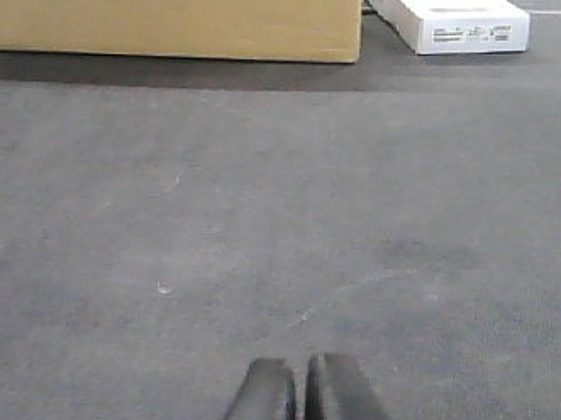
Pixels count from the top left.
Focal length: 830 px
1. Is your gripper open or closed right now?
Nearly closed
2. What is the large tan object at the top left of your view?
A cardboard box
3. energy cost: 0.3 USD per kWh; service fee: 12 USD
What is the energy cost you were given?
0.3 USD per kWh
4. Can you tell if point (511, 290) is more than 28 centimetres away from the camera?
yes
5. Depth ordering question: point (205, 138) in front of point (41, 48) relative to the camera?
yes
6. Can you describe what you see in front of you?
I see a worn, dark grey surface with some light scuffs and marks on it. Along the far side there is a tan box on the left and a white box with a printed label on the right. The dark tips of my gripper show at the bottom of the view.
